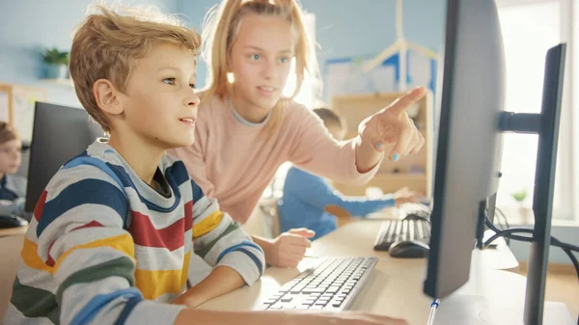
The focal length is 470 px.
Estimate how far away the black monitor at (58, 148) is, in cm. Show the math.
Edge pixels: (43, 102), (30, 216)
Real size ≈ 29.6 cm
Size in the image = sqrt((43 - 30)^2 + (216 - 102)^2) = 115 px
Depth = focal length * real size / size in the image = 470 * 29.6 / 115 = 121.0 cm
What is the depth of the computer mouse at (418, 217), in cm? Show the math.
Edge pixels: (404, 217), (429, 219)
Real size ≈ 8.7 cm
Size in the image = sqrt((429 - 404)^2 + (219 - 217)^2) = 25 px
Depth = focal length * real size / size in the image = 470 * 8.7 / 25 = 163.6 cm
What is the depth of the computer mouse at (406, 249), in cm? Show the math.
Edge pixels: (388, 249), (429, 249)
Real size ≈ 8.8 cm
Size in the image = 429 - 388 = 41 px
Depth = focal length * real size / size in the image = 470 * 8.8 / 41 = 100.9 cm
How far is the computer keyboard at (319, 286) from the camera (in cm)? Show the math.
Edge pixels: (263, 308), (377, 259)
Real size ≈ 18.4 cm
Size in the image = sqrt((377 - 263)^2 + (308 - 259)^2) = 124 px
Depth = focal length * real size / size in the image = 470 * 18.4 / 124 = 69.7 cm
